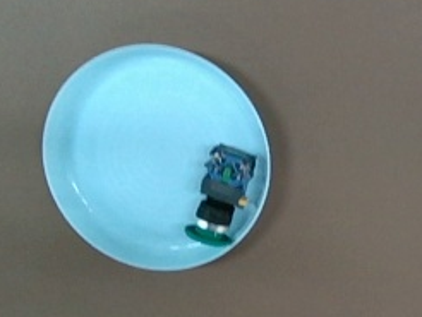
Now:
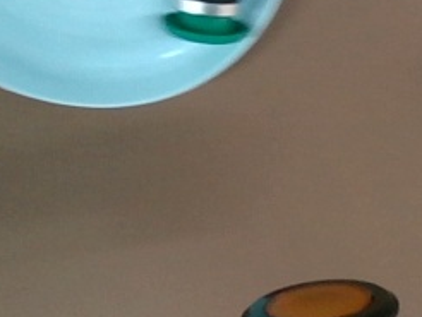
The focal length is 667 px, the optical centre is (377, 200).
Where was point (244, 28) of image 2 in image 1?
[230, 240]
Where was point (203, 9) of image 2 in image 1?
[208, 226]
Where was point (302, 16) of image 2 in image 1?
[266, 240]
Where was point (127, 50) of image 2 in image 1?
[165, 240]
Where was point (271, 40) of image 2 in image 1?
[246, 250]
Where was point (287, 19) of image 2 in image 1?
[257, 240]
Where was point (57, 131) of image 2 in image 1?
[113, 277]
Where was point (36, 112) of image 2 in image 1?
[105, 264]
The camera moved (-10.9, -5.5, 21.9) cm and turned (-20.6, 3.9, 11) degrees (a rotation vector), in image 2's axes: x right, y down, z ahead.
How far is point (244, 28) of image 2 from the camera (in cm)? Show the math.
Match in image 1: (230, 240)
Lens distortion: small
Without the rotation = (230, 240) rotated by (20.6, -3.9, -11) degrees = (162, 28)
Shift in x = 162 − 244 = -82 px
Pixels from centre = 162 − 377 = -215 px
Depth = (focal length × move right − pixels from centre × move ahead) / shift = (667 × (-10.9) − (-215) × 21.9) / (-82) = (-7270.3 − (-4708.5)) / (-82) = -2561.8 / (-82) = 31.2 cm
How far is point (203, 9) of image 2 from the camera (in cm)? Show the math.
Match in image 1: (208, 226)
Lens distortion: small
Without the rotation = (208, 226) rotated by (20.6, -3.9, -11) degrees = (135, 18)
Shift in x = 135 − 203 = -68 px
Pixels from centre = 135 − 377 = -242 px
Depth = (focal length × move right − pixels from centre × move ahead) / shift = (667 × (-10.9) − (-242) × 21.9) / (-68) = (-7270.3 − (-5299.8)) / (-68) = -1970.5 / (-68) = 29.0 cm
